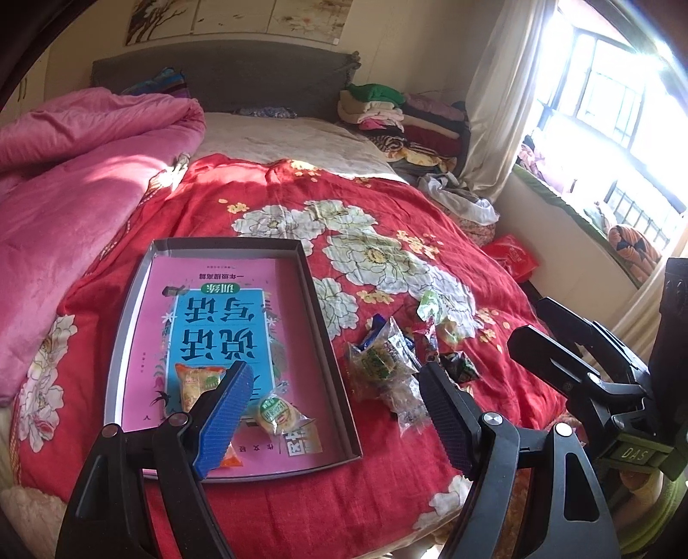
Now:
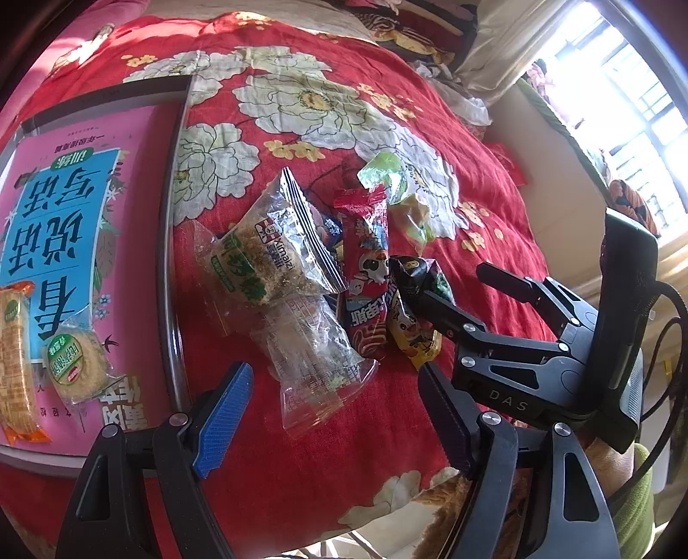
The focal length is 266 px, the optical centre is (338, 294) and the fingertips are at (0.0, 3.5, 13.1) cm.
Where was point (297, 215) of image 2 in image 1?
[398, 338]
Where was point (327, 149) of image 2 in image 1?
[393, 294]
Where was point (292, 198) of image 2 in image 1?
[395, 330]
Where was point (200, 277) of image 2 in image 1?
[349, 370]
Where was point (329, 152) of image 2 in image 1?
[395, 296]
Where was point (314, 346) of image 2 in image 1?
[413, 395]
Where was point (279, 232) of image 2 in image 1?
[393, 346]
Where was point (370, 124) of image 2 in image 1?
[413, 269]
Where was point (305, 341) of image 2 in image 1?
[409, 393]
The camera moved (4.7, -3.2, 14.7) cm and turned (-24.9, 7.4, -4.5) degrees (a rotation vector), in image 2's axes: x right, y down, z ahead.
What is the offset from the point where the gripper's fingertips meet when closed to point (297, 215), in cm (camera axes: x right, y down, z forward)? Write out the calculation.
Same point in image 1: (398, 338)
Lens distortion: too large to triangulate
Depth by eye ≈ 12.0 cm
Right of the camera = (x - centre x) * depth / focal length = (297 - 338) * 12.0 / 266 = -1.8 cm
Down from the camera = (y - centre y) * depth / focal length = (215 - 294) * 12.0 / 266 = -3.6 cm
Offset = (right, down, depth) - fingertips = (-1.8, -3.6, 12.0) - (0.0, 3.5, 13.1) = (-1.8, -7.1, -1.1) cm
Would closing now pinch that exact spot? no
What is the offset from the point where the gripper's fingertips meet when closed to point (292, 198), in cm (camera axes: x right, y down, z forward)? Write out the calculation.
Same point in image 1: (395, 330)
Lens distortion: too large to triangulate
Depth by eye ≈ 11.7 cm
Right of the camera ≈ -2.2 cm
Down from the camera ≈ -4.5 cm
Offset = (right, down, depth) - fingertips = (-2.2, -4.5, 11.7) - (0.0, 3.5, 13.1) = (-2.2, -8.0, -1.4) cm
Would closing now pinch that exact spot? no
